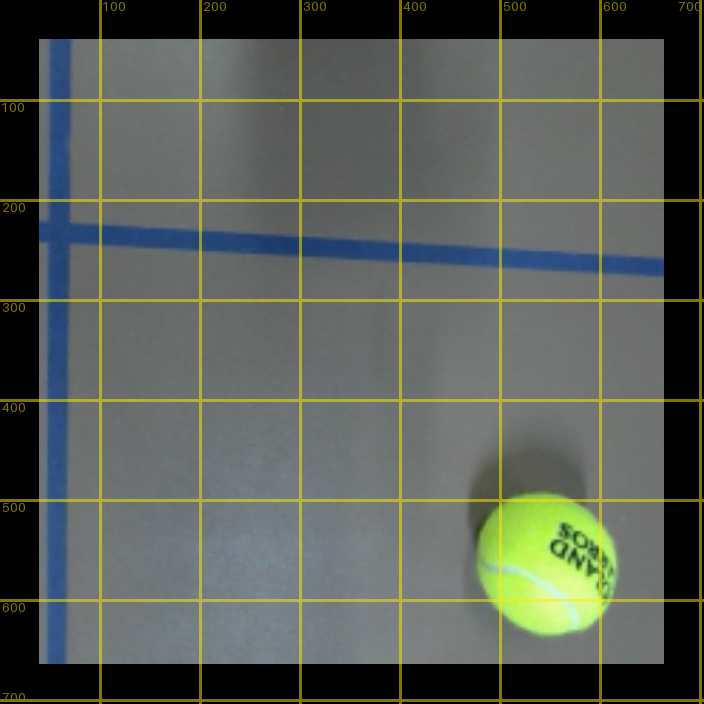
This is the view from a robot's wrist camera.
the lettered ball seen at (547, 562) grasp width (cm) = 7
